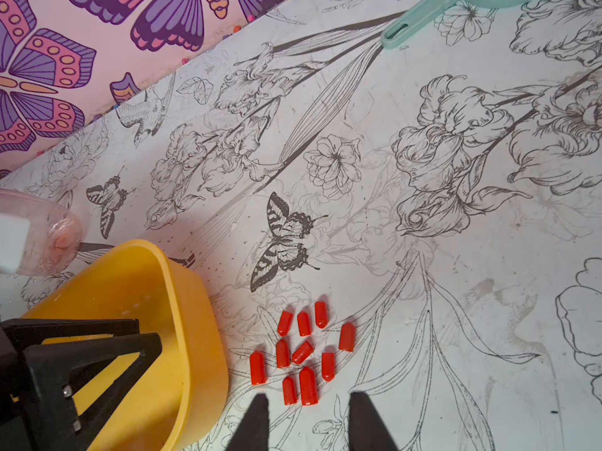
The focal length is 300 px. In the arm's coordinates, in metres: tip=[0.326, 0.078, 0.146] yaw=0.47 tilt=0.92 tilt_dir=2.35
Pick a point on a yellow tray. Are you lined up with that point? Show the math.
Yellow tray: pixel (134, 283)
Going straight down, the gripper lands at: (382, 391)
Offset right in the image ≈ -0.217 m
Offset up in the image ≈ 0.082 m
Image right, in the arm's axes = (cos(yaw), sin(yaw)) = (cos(0.47), sin(0.47)) = (0.892, 0.453)
Image up, in the arm's axes = (-sin(yaw), cos(yaw)) = (-0.453, 0.892)
Move = offset right * image right + offset up * image up = -0.217 * (0.892, 0.453) + 0.082 * (-0.453, 0.892) = (-0.231, -0.025) m
New position = tip + move = (0.326, 0.078) + (-0.231, -0.025) = (0.095, 0.053) m
Distance to move = sqrt((-0.231)^2 + (-0.025)^2) = 0.232 m
Lined up (within 0.02 m)? 0.232 >= 0.02, so no
